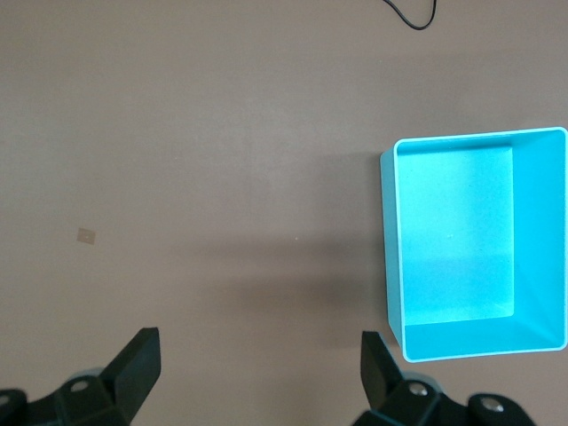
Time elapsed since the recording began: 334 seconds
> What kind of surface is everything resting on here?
It is a plain, smooth, beige-brown surface with some soft shadows.
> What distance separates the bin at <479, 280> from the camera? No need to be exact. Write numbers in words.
fifty-eight centimetres
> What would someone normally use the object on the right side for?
Holding or storing things
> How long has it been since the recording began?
334 seconds
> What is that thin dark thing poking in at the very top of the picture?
A curved black cord or cable
